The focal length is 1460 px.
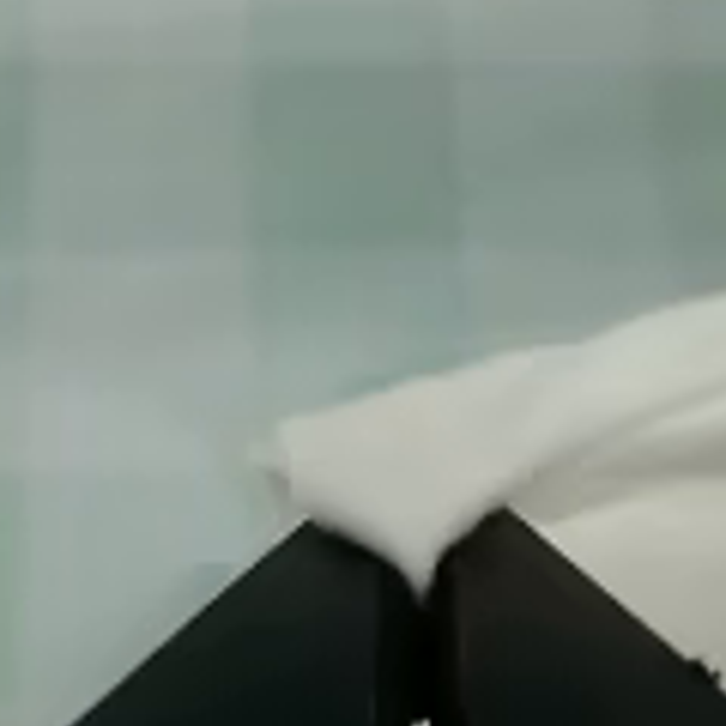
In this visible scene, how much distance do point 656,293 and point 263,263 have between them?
7.3 cm

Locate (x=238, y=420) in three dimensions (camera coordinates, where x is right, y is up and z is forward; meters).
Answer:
(-0.021, -0.010, 0.254)

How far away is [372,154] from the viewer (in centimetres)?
26.9

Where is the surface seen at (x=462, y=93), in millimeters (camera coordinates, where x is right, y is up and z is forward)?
(19, 52, 278)

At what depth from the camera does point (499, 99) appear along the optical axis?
0.914 feet

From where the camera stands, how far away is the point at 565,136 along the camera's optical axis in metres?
0.277

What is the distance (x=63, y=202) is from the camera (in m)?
0.261

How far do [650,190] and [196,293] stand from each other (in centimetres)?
8.8

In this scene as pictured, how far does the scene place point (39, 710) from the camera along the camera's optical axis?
0.239 meters

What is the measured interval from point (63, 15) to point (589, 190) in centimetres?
10.3

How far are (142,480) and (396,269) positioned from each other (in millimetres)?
59

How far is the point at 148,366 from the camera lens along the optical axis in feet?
0.835

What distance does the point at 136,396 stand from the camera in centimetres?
25.3

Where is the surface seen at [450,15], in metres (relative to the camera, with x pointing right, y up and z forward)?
(0.017, 0.069, 0.283)

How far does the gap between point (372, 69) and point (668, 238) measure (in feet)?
0.212

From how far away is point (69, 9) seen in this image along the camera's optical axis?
26.9cm

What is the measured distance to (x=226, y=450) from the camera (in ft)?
0.828

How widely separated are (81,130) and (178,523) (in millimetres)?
74
